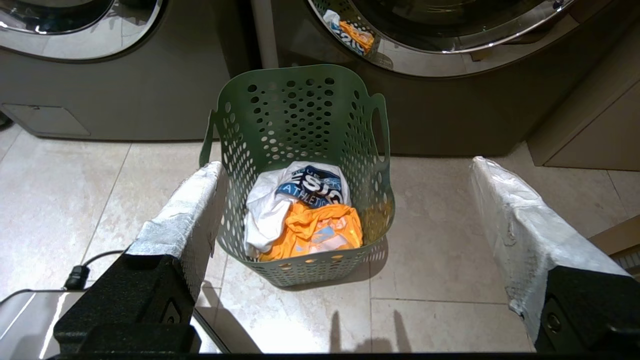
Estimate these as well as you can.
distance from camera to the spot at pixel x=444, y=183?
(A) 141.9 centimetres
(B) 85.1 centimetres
(B)
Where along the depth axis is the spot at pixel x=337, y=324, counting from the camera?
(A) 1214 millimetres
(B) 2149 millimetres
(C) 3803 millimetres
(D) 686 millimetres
(D)
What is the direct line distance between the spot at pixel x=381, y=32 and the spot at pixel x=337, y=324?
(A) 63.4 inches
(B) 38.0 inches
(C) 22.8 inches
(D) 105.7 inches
(C)
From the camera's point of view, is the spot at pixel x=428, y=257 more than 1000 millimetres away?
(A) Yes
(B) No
(B)
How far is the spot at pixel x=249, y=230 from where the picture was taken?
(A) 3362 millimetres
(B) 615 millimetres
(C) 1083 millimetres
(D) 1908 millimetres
(B)
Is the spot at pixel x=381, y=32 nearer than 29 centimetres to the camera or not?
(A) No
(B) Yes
(A)
